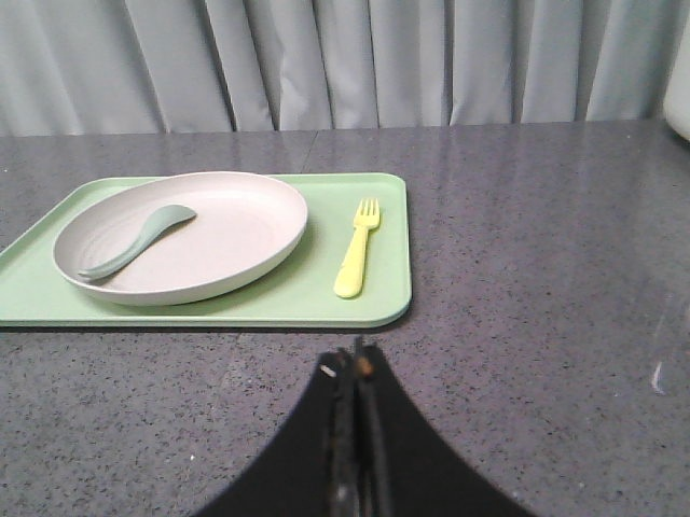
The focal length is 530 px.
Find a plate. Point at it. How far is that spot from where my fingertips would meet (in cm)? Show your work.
Where the fingertips would meet: at (355, 391), depth ~ 11.7 cm
Plate: at (248, 225), depth ~ 53.5 cm
Forward = object depth - fingertip depth = 53.5 - 11.7 = 41.8 cm
Right of the fingertips ~ -9.7 cm
Down from the fingertips ~ -5.3 cm
Straight-line distance = sqrt(forward**2 + right**2 + down**2) = sqrt(41.8**2 + (-9.7)**2 + (-5.3)**2) = 43.2 cm
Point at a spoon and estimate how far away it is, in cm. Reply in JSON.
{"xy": [168, 215], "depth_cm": 53.1}
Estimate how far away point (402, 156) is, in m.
0.68
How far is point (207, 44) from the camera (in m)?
0.76
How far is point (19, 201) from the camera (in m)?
0.63
